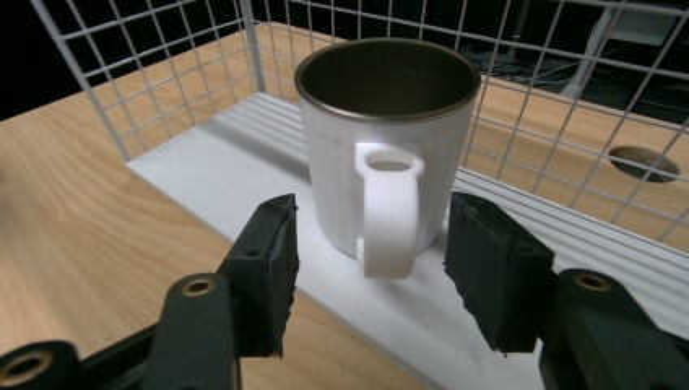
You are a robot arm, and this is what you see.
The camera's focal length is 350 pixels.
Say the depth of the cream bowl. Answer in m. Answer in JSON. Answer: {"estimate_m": null}
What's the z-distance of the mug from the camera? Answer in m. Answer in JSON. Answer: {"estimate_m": 0.150}
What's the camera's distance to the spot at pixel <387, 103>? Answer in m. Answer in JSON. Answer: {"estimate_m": 0.224}
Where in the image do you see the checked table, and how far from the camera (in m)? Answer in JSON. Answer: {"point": null, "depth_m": null}
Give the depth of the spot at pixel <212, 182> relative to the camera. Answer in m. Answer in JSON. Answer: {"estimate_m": 0.275}
